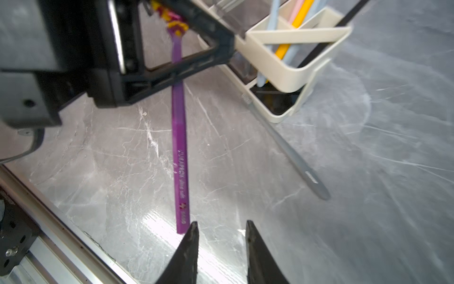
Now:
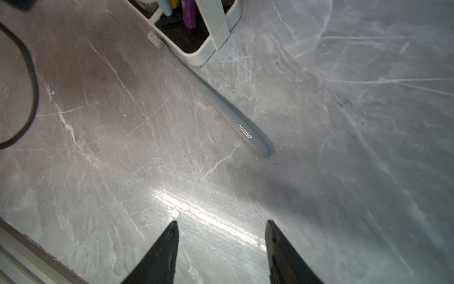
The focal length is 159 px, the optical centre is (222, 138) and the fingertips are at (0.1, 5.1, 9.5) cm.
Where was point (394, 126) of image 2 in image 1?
[415, 194]
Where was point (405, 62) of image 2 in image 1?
[419, 153]
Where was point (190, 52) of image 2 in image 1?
[276, 114]
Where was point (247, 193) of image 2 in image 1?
[308, 225]
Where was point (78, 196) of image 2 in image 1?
[152, 203]
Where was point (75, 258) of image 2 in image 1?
[137, 263]
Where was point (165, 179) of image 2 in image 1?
[239, 202]
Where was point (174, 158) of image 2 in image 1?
[248, 186]
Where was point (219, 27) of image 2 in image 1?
[299, 103]
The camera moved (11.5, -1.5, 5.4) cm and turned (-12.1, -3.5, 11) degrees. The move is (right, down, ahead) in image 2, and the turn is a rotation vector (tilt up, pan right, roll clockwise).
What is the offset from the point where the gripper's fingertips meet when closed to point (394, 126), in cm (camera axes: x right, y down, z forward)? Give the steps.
In image 1: (415, 194)
Lens distortion: small, but non-square pixels can throw off triangulation
Depth by eye ≈ 13.4 cm
Right of the camera = (x - centre x) · depth / focal length = (394 - 222) · 13.4 / 159 = 14.5 cm
Down from the camera = (y - centre y) · depth / focal length = (126 - 138) · 13.4 / 159 = -1.0 cm
Offset = (right, down, depth) - fingertips = (14.5, -1.0, 13.4) - (0.1, 5.1, 9.5) = (14.4, -6.1, 3.9) cm
Would the fingertips close on that exact spot? no
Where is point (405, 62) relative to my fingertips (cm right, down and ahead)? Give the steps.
In image 1: (419, 153)
Lens distortion: small
Corrected for the turn = (419, 153) rotated by (12.1, 3.5, -11) degrees = (448, 76)
Shift in x = 448 - 405 = 43 px
Pixels from centre = 448 - 222 = 226 px
Depth = (focal length · move right - pixels from centre · move ahead) / shift = (159 · 11.5 - 226 · 5.4) / 43 = (1828.5 - 1220.4) / 43 = 608.1 / 43 = 14.1 cm
Right of the camera ≈ 16.3 cm
Down from the camera ≈ -6.3 cm
Offset = (right, down, depth) - fingertips = (16.3, -6.3, 14.1) - (0.1, 5.1, 9.5) = (16.2, -11.4, 4.6) cm
Would the fingertips close on that exact spot? no
